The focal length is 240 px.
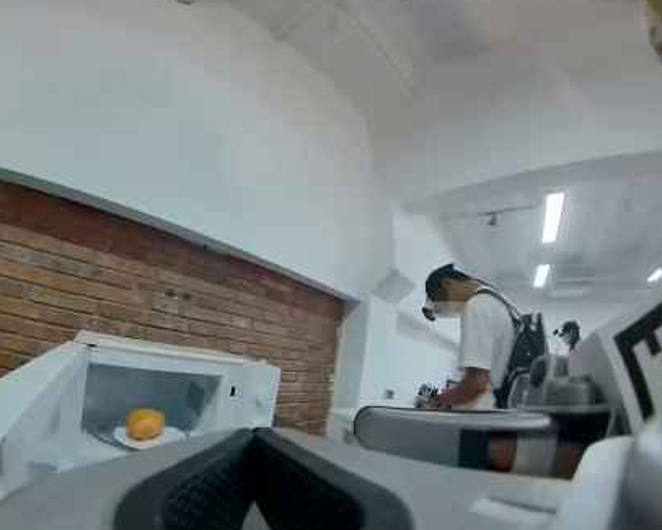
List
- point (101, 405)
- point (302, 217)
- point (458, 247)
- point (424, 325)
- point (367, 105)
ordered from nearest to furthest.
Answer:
point (101, 405) → point (302, 217) → point (367, 105) → point (424, 325) → point (458, 247)

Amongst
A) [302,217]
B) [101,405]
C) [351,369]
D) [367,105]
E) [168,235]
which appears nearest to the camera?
[101,405]

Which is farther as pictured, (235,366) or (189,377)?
(189,377)

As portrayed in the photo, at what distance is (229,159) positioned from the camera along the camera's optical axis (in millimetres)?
981

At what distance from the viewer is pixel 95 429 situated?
27.9 centimetres

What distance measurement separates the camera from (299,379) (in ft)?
4.09

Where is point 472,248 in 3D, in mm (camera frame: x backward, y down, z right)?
(-4248, -330, 2410)

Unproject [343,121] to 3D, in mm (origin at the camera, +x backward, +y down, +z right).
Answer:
(-1873, -1102, 136)

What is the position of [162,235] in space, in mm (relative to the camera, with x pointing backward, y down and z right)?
(-814, -140, -639)

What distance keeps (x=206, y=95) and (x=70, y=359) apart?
4.007 ft

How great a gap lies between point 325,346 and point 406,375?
4.438 feet

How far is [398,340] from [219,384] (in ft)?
6.77

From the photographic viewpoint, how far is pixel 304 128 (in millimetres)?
1458

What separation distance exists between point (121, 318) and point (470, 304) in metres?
1.31

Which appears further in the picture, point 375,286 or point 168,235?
point 375,286

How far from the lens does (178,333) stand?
0.79 metres

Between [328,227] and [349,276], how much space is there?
31.8 cm

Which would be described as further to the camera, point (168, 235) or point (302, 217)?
point (302, 217)

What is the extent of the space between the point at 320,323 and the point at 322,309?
0.09 m

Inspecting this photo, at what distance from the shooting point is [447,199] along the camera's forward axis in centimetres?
176.2

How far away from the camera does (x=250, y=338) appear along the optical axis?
1.05 metres

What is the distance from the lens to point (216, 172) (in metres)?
0.92

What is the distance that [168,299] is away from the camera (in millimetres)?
787
